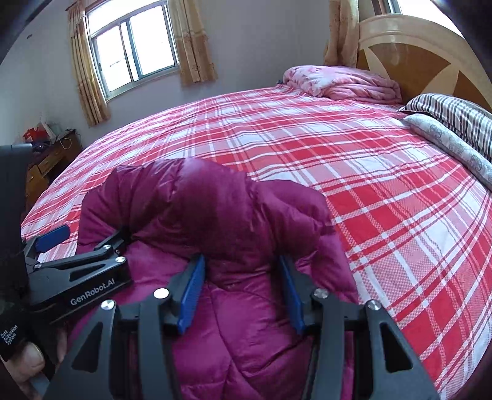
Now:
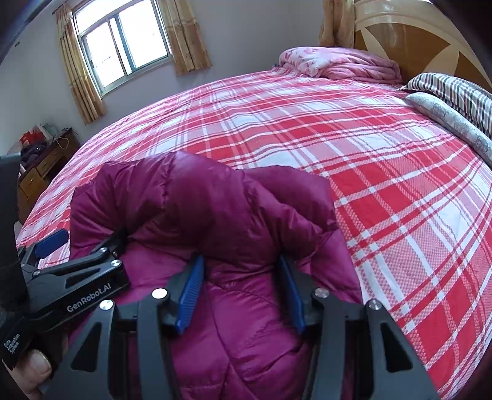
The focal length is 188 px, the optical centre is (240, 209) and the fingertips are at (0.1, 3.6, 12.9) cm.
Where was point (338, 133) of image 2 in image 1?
[337, 155]
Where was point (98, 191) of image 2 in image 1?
[106, 190]
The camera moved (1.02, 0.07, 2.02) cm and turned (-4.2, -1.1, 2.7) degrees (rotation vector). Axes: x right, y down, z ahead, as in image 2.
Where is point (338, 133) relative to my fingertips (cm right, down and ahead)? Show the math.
Match in image 1: (337, 155)
Lens distortion: too large to triangulate
Depth ≈ 24.5 cm
Right of the camera ≈ 15.2 cm
Down from the camera ≈ -11.8 cm
Offset = (right, down, depth) − fingertips = (15.2, -11.8, 24.5) − (0.1, 3.6, 12.9) = (15.1, -15.4, 11.6) cm
Between the fingers? no
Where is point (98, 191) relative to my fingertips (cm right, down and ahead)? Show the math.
Match in image 1: (106, 190)
Lens distortion: too large to triangulate
Depth ≈ 13.2 cm
Right of the camera ≈ -12.6 cm
Down from the camera ≈ -1.6 cm
Offset = (right, down, depth) − fingertips = (-12.6, -1.6, 13.2) − (0.1, 3.6, 12.9) = (-12.7, -5.2, 0.3) cm
Between the fingers? no
